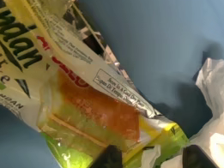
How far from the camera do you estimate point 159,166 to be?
0.384 ft

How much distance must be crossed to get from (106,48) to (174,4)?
1.82 inches

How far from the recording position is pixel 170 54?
0.145 metres

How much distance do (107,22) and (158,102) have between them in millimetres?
49

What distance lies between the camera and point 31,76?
4.58 inches

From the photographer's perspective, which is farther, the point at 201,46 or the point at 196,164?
the point at 201,46

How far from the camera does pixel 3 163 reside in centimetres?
13.7

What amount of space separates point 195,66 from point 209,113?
2.7cm

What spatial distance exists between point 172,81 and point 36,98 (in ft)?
0.228

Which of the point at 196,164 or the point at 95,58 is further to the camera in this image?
the point at 95,58

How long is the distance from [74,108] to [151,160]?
0.040m

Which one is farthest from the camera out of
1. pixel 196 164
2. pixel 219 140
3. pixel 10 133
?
pixel 10 133

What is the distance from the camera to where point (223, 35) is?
0.477 feet

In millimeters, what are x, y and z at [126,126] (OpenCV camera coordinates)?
(7, 19, 126)

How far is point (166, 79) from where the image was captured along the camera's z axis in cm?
14.7

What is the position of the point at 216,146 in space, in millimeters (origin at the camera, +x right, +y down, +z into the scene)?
(42, 25, 109)

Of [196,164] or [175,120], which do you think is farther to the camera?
[175,120]

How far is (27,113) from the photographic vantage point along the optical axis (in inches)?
4.67

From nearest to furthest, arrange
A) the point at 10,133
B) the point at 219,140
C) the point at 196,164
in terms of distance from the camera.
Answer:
the point at 196,164
the point at 219,140
the point at 10,133

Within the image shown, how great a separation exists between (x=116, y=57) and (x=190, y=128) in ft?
0.181

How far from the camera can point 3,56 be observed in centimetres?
11.3

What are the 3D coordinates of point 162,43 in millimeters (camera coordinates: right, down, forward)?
(27, -22, 145)

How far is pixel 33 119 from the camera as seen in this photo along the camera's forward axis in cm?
11.9
